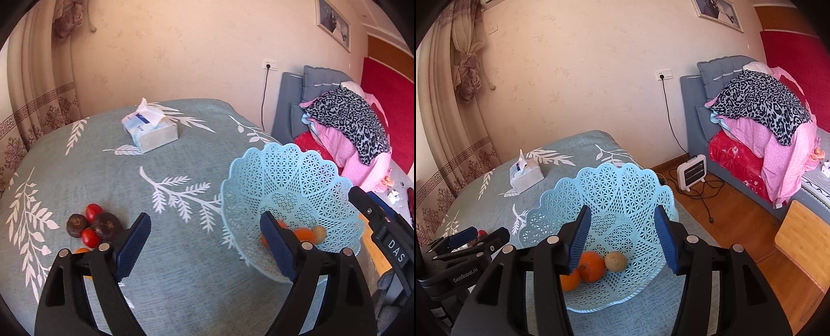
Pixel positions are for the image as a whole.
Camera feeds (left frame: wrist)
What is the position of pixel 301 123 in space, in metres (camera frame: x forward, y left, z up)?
(1.219, -0.874, 0.425)

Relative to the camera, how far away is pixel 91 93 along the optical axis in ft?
2.582

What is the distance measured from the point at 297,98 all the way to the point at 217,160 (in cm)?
144.0

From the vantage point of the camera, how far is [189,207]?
22.6 cm

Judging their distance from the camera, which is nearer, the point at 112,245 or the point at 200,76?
the point at 112,245

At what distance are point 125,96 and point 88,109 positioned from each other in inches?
11.64

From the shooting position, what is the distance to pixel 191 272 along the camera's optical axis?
15.6cm

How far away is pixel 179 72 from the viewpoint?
955 millimetres

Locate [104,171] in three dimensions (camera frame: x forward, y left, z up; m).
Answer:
(0.268, 0.196, -0.001)

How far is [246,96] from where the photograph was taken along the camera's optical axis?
124.5cm

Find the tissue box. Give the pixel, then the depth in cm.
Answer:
(152, 129), 30.1 cm

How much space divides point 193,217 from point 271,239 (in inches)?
5.50

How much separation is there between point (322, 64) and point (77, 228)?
2359 mm

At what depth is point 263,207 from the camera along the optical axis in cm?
22.4

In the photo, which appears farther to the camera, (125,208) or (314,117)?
(314,117)

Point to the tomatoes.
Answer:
(90, 237)

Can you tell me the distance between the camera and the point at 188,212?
0.218m

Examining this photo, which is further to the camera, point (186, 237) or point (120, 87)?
point (120, 87)

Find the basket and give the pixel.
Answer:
(290, 176)

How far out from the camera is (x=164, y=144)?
0.338 meters
